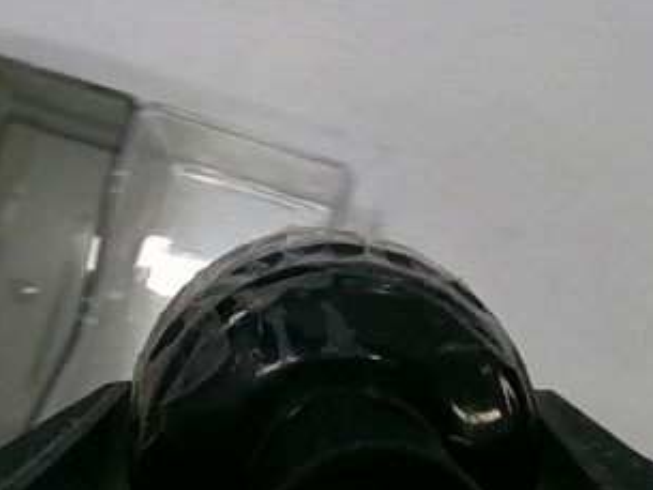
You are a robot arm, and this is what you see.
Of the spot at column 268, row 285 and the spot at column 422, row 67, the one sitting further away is the spot at column 422, row 67.
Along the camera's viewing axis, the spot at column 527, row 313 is 36.5 cm out.
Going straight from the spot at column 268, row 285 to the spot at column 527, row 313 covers 25.8 cm.
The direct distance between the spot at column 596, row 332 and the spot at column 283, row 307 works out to 27.5 cm.
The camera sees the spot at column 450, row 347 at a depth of 12.3 cm.
